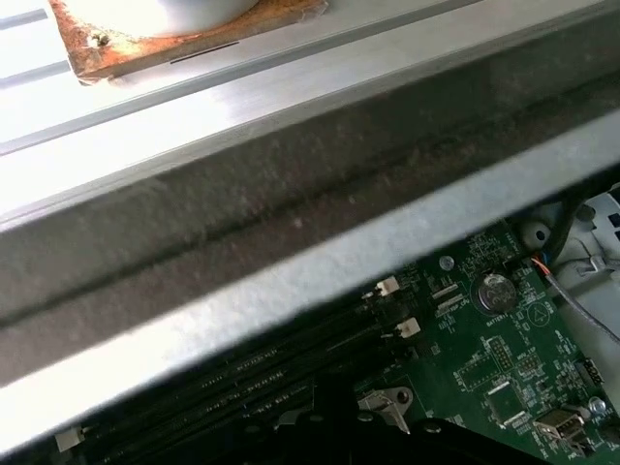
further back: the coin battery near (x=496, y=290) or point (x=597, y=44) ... the coin battery near (x=496, y=290)
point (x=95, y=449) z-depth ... 6 inches
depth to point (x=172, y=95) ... 9 inches
